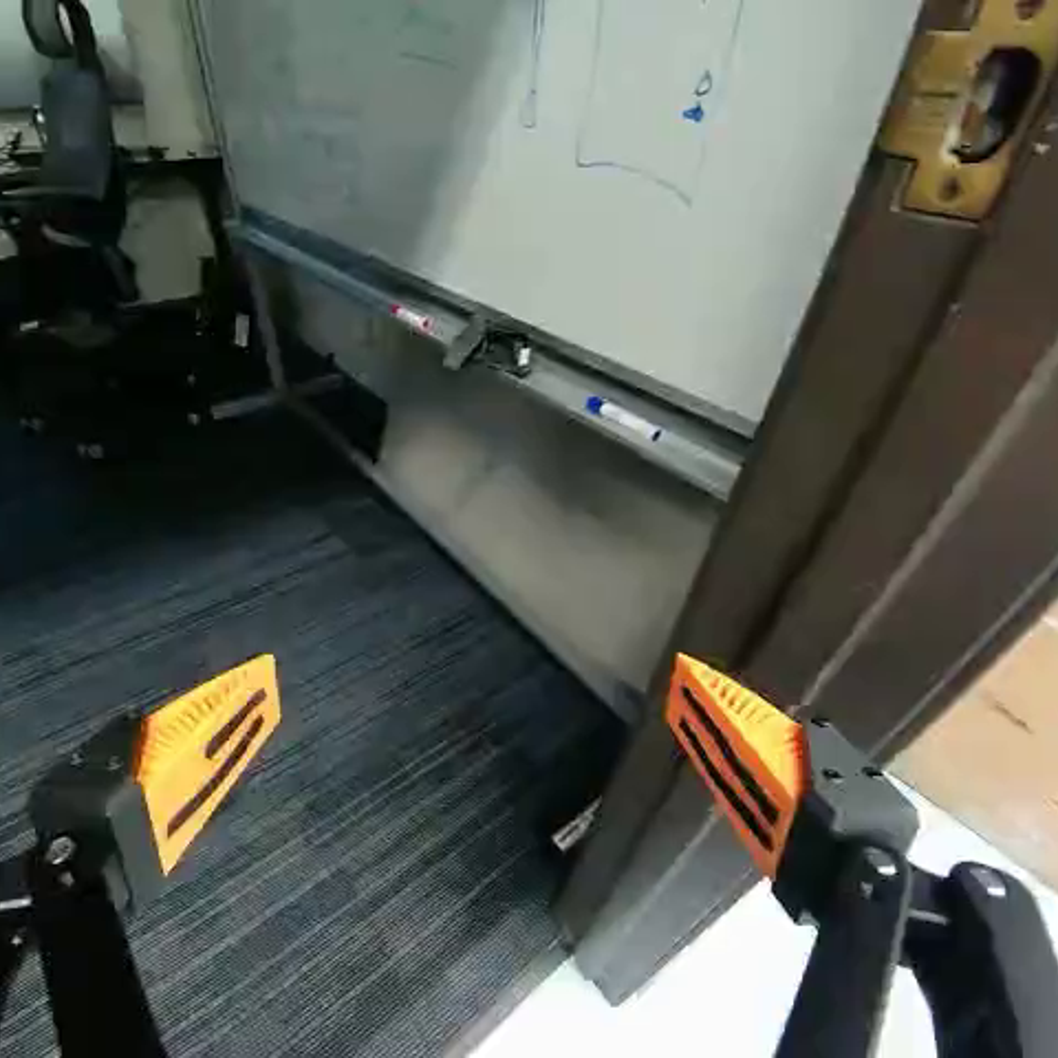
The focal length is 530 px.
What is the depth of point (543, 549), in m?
1.193
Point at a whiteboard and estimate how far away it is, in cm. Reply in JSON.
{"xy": [624, 175], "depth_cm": 59.6}
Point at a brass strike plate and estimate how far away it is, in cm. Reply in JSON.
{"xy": [942, 109], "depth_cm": 17.6}
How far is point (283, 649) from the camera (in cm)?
122.5
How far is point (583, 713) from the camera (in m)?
1.111
